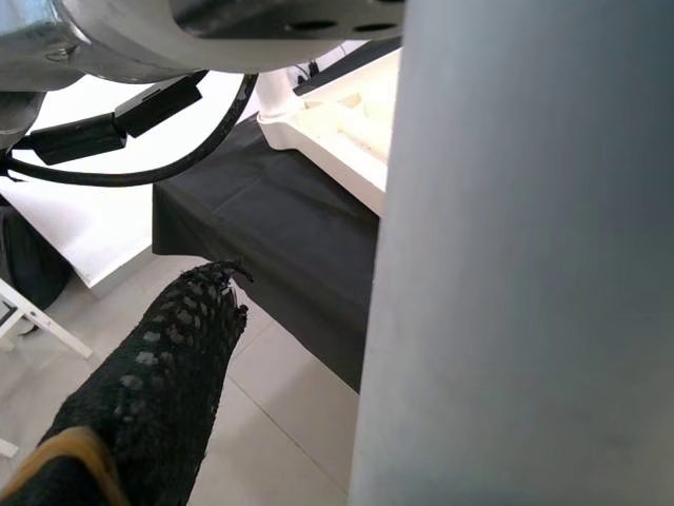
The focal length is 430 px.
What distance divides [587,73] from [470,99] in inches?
0.51

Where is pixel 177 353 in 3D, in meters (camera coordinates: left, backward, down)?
(0.026, -0.068, 0.016)

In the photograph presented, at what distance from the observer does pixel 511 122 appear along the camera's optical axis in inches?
2.03

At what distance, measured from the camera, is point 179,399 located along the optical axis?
65 mm

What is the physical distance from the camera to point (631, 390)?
5.7 cm

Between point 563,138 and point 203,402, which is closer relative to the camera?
point 563,138

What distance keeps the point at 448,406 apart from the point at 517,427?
10mm

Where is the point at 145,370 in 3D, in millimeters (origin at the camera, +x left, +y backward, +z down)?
(29, -64, 18)

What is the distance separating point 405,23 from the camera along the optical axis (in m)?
0.07

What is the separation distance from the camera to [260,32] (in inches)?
3.96

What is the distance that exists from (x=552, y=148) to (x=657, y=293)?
22 millimetres

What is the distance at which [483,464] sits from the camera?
6.6 centimetres

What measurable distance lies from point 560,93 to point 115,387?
2.80 inches

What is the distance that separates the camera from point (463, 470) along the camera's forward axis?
6.8cm

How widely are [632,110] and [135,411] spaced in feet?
0.24

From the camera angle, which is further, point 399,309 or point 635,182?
point 399,309

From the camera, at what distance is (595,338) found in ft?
0.18

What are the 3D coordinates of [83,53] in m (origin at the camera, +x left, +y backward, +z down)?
(0.074, -0.122, -0.057)

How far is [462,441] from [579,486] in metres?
0.02

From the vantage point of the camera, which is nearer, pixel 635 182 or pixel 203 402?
pixel 635 182

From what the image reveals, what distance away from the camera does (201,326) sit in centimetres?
7.4
